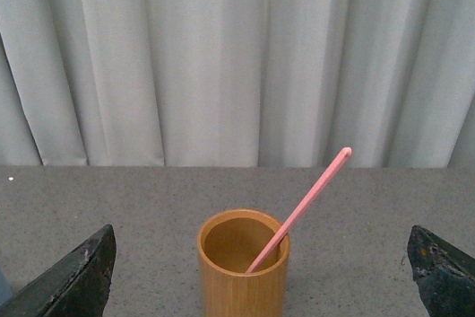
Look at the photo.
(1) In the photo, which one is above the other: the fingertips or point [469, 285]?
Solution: the fingertips
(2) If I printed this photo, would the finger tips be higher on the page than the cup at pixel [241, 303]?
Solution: yes
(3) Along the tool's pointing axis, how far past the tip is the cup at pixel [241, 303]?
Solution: around 11.5 centimetres
